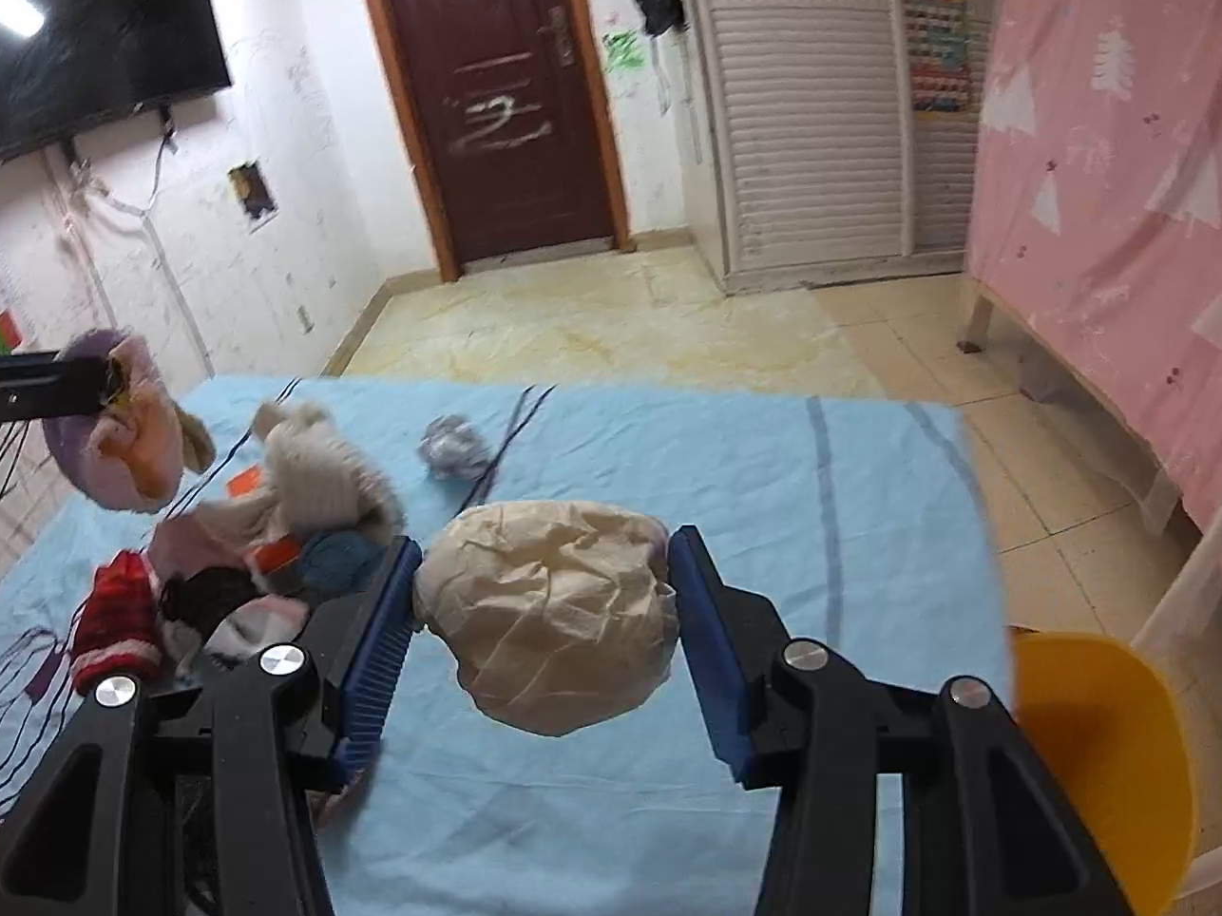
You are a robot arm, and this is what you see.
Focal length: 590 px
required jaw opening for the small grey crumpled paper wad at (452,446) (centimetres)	3.1
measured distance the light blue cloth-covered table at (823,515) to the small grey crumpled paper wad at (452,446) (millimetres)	179
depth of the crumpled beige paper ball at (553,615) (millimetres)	96
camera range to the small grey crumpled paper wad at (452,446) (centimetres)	29.1
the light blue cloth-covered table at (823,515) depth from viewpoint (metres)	0.228
